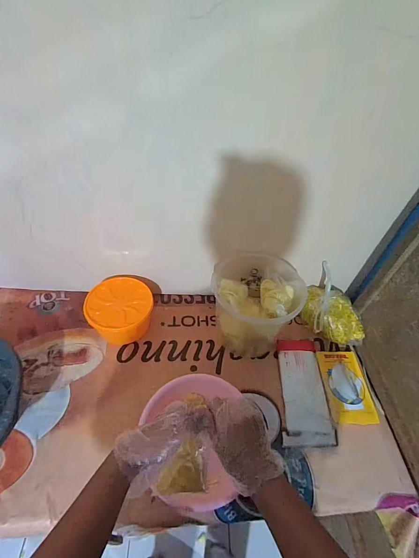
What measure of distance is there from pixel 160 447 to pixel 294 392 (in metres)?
0.493

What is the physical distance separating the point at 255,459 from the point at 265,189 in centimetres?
60.0

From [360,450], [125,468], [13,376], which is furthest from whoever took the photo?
[360,450]

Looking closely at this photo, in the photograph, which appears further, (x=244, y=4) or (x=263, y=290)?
(x=263, y=290)

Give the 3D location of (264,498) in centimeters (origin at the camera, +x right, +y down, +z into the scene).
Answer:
(7.9, 31.7, 41.6)

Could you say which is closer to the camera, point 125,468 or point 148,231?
point 125,468

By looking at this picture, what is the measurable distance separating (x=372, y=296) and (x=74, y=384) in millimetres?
892

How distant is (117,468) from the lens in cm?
40.1

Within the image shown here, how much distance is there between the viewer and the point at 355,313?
0.910m

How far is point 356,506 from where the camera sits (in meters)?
0.666

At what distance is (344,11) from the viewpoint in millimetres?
550

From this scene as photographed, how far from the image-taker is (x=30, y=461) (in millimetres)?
670

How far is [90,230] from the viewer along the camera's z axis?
0.853m

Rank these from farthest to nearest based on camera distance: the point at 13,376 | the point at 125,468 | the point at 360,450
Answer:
1. the point at 360,450
2. the point at 13,376
3. the point at 125,468

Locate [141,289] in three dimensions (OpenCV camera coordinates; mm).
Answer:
(-208, 31, 884)

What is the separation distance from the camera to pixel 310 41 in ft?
1.916

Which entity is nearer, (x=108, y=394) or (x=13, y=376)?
(x=13, y=376)

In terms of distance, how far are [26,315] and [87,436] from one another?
450 mm

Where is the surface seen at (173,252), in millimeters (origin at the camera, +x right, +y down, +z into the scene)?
(-113, -84, 910)

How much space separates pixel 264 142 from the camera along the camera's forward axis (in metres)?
0.693

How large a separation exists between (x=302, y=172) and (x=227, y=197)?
0.196 meters

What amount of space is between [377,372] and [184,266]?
2.144 ft

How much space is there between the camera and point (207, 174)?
2.507ft
